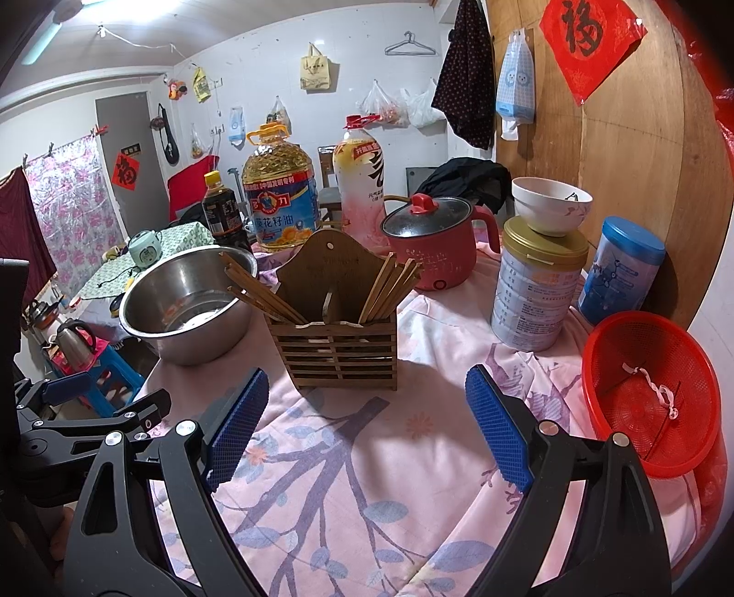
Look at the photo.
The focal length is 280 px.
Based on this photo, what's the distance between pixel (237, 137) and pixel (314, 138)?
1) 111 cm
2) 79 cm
2
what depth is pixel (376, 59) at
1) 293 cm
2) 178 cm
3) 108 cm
2
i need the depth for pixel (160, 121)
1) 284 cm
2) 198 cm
2
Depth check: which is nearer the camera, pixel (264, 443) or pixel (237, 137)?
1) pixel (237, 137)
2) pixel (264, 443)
2
